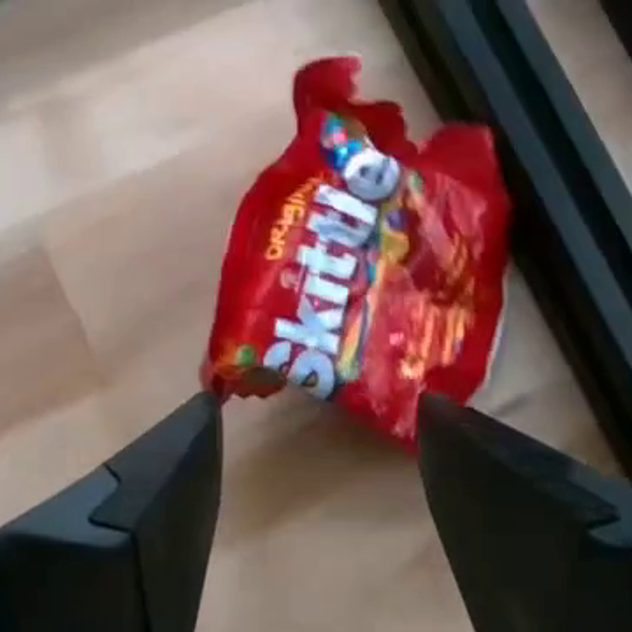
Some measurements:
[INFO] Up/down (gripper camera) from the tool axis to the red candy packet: up
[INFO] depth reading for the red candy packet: 11 centimeters
